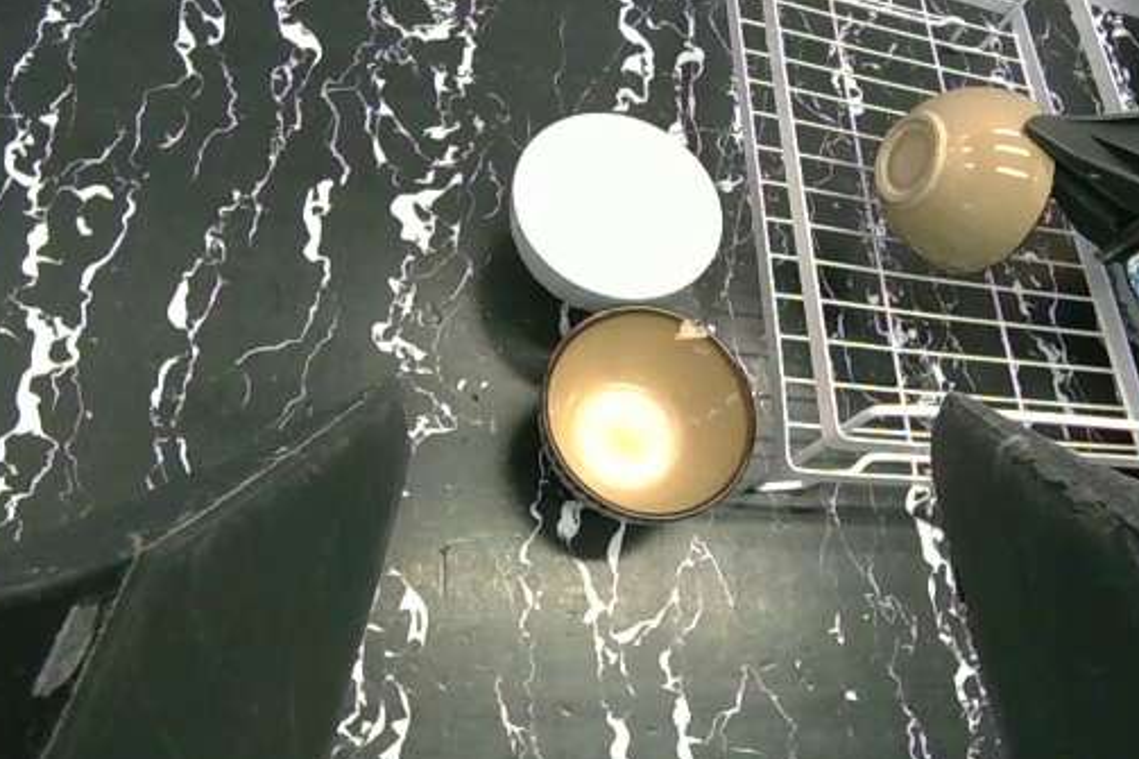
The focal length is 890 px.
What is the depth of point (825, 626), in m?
0.48
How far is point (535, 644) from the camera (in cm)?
43.2
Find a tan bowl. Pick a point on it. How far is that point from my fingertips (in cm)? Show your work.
Where the fingertips would meet: at (665, 403), depth ≈ 14.9 cm
Tan bowl: at (651, 420), depth ≈ 48.8 cm
Forward = object depth - fingertip depth = 48.8 - 14.9 = 33.9 cm
Right of the fingertips ≈ -1.2 cm
Down from the fingertips ≈ 5.3 cm
Total distance = √(forward² + right² + down²) = √(33.9² + (-1.2)² + 5.3²) = 34.3 cm
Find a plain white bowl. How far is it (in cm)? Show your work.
Pixel: (614, 202)
Edge pixels: (512, 211), (721, 211)
Span in pixels = 721 - 512 = 209 px
Actual span ≈ 11.7 cm
Distance from the camera = focal length × actual span / span in pixels = 890 × 11.7 / 209 = 49.8 cm
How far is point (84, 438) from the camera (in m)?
0.41
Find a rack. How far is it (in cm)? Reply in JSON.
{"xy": [852, 28], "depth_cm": 71.2}
